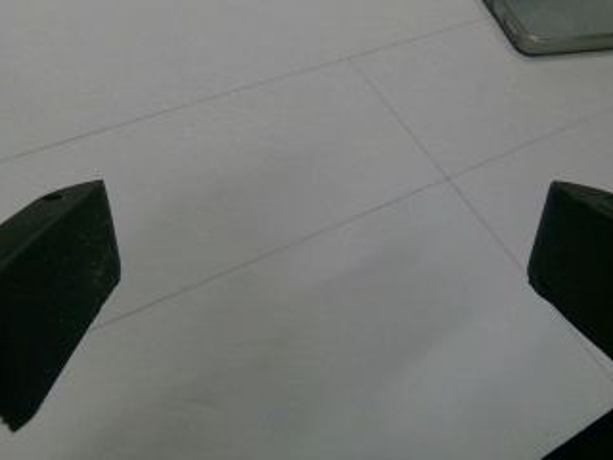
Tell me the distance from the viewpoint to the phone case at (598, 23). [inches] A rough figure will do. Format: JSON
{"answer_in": 10}
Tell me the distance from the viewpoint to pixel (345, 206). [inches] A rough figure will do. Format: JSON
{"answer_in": 7}
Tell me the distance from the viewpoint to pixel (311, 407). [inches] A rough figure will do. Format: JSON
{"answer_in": 5}
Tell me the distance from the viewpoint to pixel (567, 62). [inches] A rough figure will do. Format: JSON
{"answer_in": 10}
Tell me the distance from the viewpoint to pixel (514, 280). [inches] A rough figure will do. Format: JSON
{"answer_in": 7}
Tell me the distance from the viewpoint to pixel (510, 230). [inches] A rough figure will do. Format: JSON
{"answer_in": 7}
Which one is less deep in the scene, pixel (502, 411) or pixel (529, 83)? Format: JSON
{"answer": "pixel (502, 411)"}
